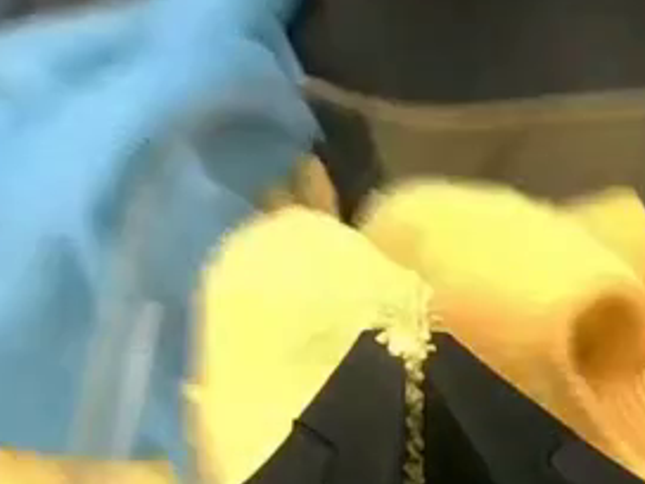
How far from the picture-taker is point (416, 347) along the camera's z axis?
9.7 centimetres

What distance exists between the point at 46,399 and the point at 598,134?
195mm

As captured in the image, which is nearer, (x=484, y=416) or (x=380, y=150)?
(x=484, y=416)

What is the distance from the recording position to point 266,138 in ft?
0.792

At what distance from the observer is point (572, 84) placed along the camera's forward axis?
259 mm

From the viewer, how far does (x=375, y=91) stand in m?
0.291

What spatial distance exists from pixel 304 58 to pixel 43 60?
0.341 ft

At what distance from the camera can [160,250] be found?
20.2 cm

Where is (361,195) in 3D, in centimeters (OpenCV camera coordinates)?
(1.4, -1.7, 27.8)

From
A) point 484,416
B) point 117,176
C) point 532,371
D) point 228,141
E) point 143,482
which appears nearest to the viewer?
point 484,416

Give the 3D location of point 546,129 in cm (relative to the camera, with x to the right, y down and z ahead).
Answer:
(7.6, -3.8, 25.8)

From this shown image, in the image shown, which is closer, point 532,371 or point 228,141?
point 532,371

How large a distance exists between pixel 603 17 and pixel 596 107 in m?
0.035

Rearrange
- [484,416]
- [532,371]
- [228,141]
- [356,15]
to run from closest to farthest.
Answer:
1. [484,416]
2. [532,371]
3. [228,141]
4. [356,15]

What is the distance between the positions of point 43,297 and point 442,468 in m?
0.157

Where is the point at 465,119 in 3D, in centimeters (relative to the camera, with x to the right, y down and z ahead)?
(5.1, -4.3, 27.1)

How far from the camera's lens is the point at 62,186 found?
20.6 cm

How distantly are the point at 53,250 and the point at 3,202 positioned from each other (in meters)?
0.036

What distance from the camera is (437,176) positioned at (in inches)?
10.57

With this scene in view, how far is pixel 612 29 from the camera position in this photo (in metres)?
0.260

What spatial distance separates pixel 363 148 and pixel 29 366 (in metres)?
0.136

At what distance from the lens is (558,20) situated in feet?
0.884

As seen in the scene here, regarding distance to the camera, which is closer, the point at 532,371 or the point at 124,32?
the point at 532,371
